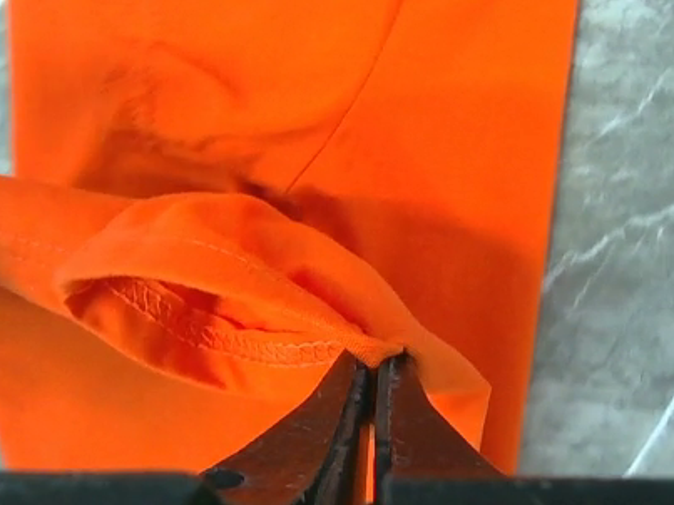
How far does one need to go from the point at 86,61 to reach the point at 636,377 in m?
0.238

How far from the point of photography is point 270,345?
167 millimetres

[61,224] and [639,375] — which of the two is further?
[639,375]

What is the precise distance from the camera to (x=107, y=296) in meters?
0.171

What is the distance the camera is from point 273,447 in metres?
0.087

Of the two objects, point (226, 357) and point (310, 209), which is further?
point (310, 209)

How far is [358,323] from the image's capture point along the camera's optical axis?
0.151 metres

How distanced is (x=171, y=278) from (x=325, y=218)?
0.096 meters

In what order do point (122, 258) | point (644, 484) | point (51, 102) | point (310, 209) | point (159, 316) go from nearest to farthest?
point (644, 484) → point (122, 258) → point (159, 316) → point (310, 209) → point (51, 102)

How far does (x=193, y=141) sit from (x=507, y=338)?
133mm

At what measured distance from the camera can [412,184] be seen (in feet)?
0.751

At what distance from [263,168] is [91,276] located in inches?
3.78

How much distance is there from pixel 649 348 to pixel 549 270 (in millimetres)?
43

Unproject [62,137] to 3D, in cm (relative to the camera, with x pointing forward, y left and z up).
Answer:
(27.8, 11.0, 4.6)

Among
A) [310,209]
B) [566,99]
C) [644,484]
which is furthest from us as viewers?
[310,209]

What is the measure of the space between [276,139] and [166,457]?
0.139m

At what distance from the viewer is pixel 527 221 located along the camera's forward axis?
22.0 centimetres

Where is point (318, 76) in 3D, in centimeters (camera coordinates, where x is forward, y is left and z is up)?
(22.7, 0.6, 6.0)

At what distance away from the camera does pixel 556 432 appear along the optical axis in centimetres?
23.2

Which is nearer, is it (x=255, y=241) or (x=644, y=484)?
(x=644, y=484)

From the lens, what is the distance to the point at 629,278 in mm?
215

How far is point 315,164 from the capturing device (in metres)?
0.237

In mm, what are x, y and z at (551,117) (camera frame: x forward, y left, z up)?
(212, -70, 44)
